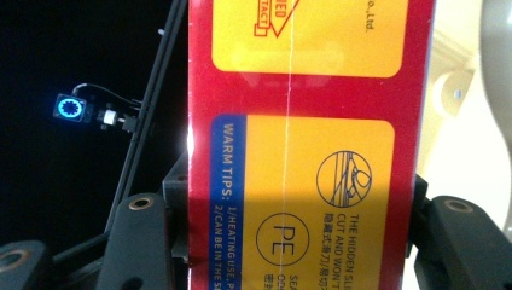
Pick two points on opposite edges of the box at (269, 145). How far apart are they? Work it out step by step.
Real size ≈ 5.9 cm
Edge pixels: (188, 145), (417, 145)
Size in pixels = 417 - 188 = 229 px
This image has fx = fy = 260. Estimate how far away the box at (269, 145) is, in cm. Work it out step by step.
Distance = focal length · real size / size in pixels = 260 · 5.9 / 229 = 6.7 cm
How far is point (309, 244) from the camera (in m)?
0.071
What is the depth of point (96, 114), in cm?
83.3
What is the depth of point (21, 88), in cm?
73.8
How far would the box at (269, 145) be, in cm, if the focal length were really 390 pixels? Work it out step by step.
Distance = focal length · real size / size in pixels = 390 · 5.9 / 229 = 10.0 cm
